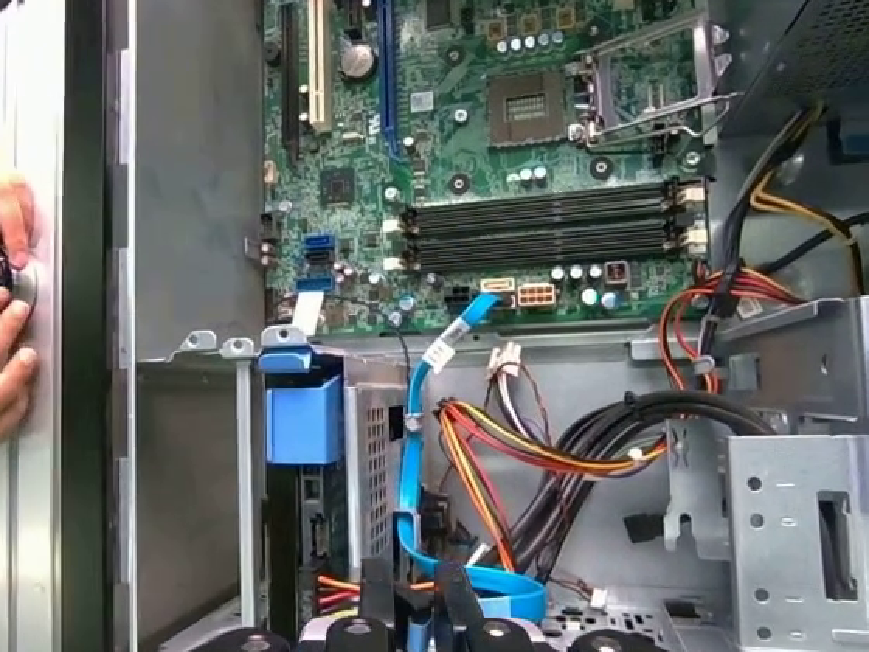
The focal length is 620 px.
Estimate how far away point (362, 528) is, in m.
0.219
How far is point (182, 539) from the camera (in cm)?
27.9
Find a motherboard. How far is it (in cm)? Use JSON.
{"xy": [467, 143], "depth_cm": 34.3}
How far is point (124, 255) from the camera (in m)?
0.224
